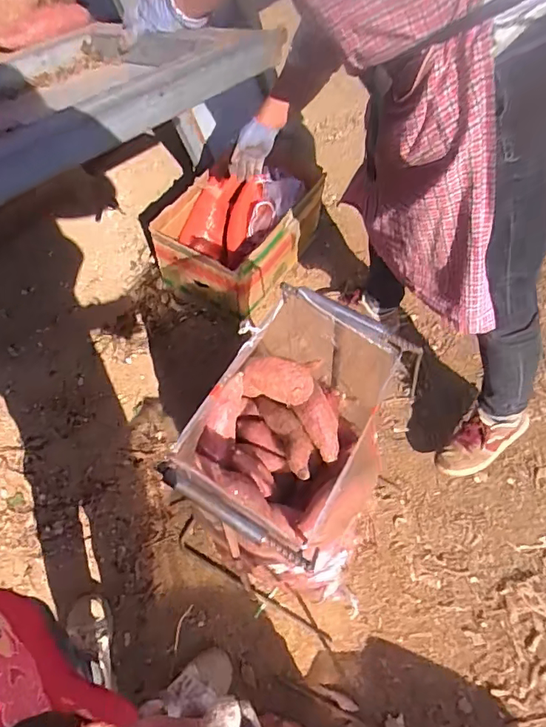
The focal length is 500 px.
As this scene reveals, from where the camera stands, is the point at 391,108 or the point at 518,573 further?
the point at 518,573

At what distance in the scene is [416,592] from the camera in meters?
1.08

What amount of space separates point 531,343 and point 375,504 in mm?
501

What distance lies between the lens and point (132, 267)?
4.928 ft

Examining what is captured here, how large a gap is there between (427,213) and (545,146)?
18.2 cm

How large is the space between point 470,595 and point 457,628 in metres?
0.07

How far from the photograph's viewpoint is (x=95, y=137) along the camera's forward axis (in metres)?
0.47

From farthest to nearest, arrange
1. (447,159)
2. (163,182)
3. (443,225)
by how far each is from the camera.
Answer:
(163,182) > (443,225) > (447,159)

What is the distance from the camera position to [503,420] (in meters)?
1.09

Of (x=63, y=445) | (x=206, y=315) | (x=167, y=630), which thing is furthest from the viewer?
(x=206, y=315)

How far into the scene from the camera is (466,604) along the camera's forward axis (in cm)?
107.2

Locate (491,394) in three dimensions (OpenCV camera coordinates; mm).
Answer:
(450, 63, 1033)

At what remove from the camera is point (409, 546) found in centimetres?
113.0

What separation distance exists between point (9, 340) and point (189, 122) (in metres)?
0.80

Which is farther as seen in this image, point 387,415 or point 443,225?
point 387,415

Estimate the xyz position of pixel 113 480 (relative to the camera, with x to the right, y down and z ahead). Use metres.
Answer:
(-0.388, 0.285, 1.221)

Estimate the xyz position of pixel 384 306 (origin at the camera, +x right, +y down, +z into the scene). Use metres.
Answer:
(0.300, -0.155, 1.354)

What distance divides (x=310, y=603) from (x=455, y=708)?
336mm

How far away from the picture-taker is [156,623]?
42.99 inches

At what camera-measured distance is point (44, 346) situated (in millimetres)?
1424

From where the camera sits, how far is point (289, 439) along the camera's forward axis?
755mm

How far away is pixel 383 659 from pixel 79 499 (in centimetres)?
76.4

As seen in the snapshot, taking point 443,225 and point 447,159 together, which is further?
point 443,225
